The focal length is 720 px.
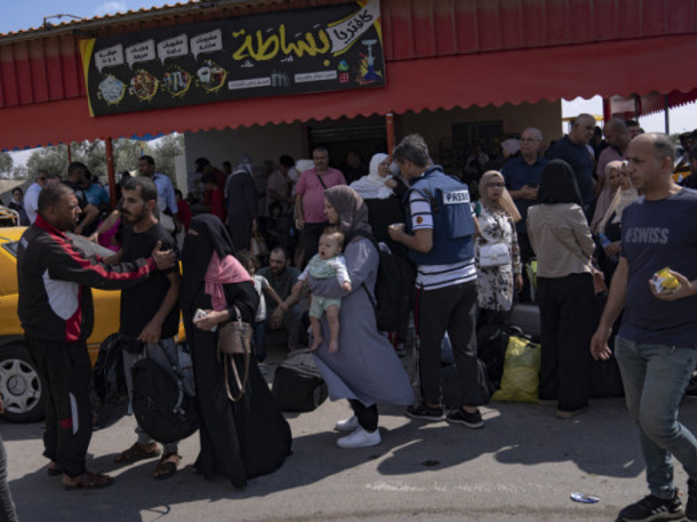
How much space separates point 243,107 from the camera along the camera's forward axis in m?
9.27

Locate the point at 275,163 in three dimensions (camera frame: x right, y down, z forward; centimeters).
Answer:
(-141, -188, 1366)

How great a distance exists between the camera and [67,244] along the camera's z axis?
438cm

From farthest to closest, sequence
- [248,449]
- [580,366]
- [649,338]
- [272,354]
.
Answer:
1. [272,354]
2. [580,366]
3. [248,449]
4. [649,338]

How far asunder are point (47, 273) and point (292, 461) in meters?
2.05

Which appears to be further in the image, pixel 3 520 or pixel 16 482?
pixel 16 482

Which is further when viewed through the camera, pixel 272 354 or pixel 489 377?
pixel 272 354

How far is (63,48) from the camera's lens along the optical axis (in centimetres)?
977

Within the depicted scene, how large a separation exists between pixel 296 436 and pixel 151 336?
57.7 inches

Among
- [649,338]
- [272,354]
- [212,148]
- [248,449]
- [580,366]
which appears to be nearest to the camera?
[649,338]

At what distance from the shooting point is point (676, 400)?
350cm

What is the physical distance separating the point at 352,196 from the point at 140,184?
4.87 feet

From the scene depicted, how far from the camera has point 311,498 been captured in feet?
14.2

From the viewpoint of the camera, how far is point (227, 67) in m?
9.16

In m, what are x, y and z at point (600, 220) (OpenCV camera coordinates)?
(2.30, -0.37, 6.67)

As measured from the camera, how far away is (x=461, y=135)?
13081mm

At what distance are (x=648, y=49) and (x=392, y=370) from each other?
5.52m

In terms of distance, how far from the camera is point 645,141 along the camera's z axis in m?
3.55

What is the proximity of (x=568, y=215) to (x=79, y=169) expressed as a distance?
22.1 feet

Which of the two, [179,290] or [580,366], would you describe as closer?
[179,290]

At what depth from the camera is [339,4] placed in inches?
344

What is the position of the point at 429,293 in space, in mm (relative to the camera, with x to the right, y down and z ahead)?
(590, 238, 5241)

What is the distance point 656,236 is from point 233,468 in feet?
9.01
